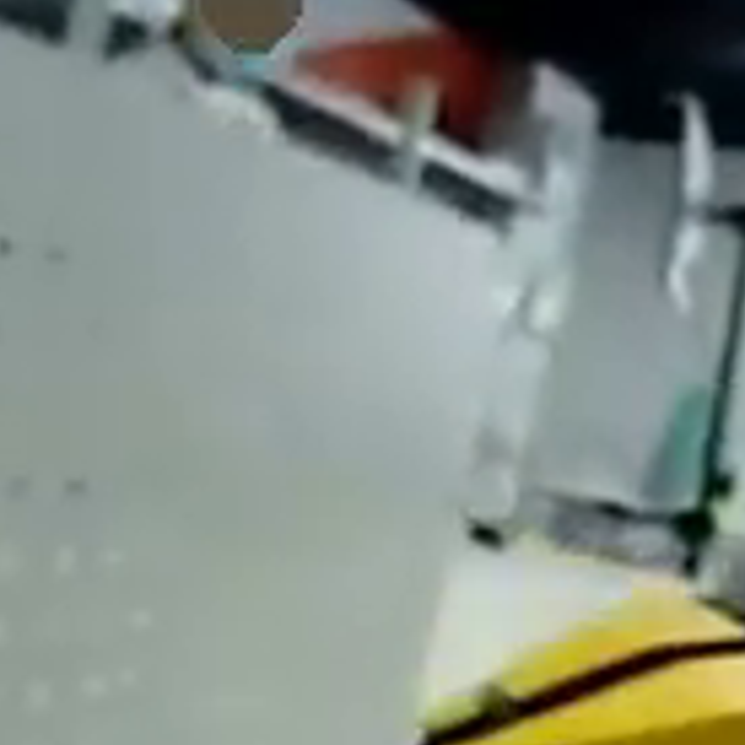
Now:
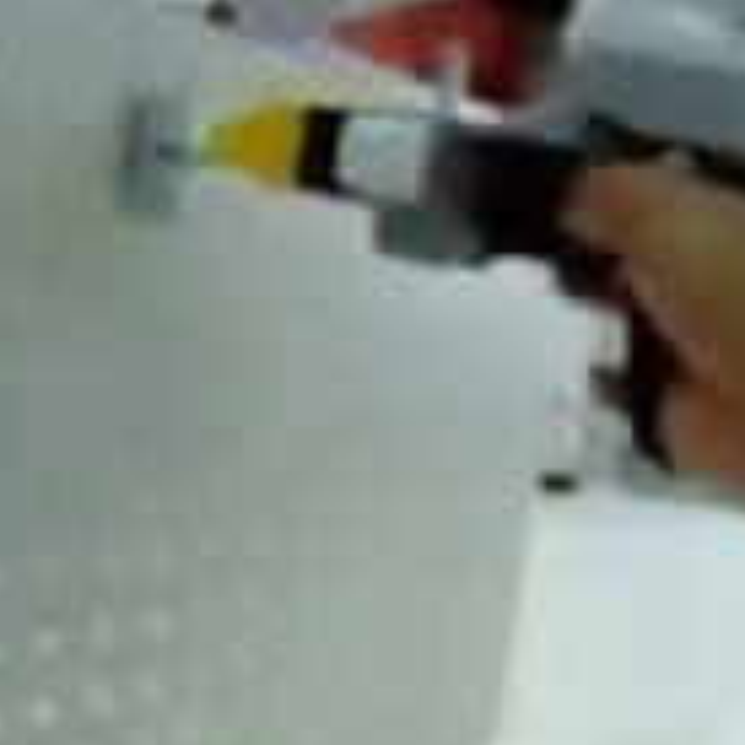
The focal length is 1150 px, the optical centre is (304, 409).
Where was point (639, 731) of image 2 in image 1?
out of view
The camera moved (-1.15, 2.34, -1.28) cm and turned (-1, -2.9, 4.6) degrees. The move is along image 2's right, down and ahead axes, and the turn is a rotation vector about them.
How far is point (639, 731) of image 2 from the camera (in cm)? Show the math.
In image 1: out of view, so can't triangulate
Depth by eye ≈ 79.0 cm
